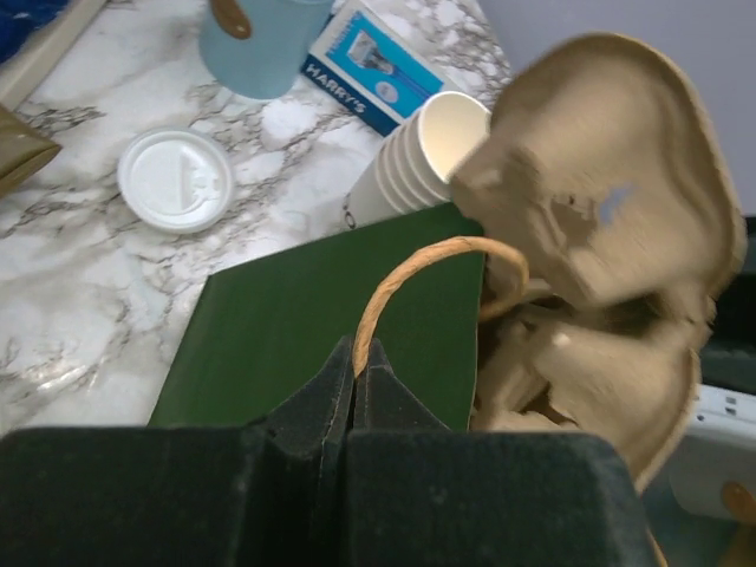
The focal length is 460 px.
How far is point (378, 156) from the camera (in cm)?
40.1
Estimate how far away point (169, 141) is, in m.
0.407
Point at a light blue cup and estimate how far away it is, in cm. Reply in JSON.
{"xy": [255, 41], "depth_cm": 40.7}
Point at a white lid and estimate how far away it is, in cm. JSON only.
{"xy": [174, 171], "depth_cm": 40.4}
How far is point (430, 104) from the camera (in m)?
0.353
